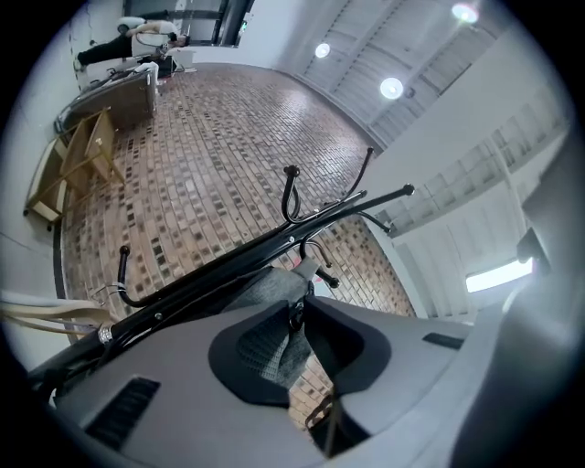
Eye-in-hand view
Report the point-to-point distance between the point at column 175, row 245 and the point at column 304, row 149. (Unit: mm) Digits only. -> 1433
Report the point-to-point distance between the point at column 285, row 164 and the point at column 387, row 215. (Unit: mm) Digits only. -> 1254
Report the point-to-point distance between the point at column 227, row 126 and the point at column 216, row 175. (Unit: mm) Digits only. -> 676
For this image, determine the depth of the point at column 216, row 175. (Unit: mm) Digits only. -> 828
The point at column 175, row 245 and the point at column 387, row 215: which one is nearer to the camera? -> point at column 175, row 245
